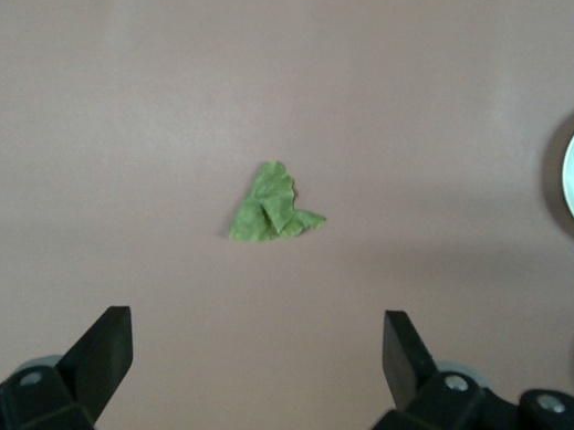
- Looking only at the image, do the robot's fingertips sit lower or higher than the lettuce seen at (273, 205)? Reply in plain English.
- The robot's fingertips are lower in the image.
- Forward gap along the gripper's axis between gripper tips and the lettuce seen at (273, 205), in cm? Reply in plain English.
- Around 38.8 centimeters forward.
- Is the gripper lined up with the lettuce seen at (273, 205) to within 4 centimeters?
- yep
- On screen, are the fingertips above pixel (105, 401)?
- Yep.
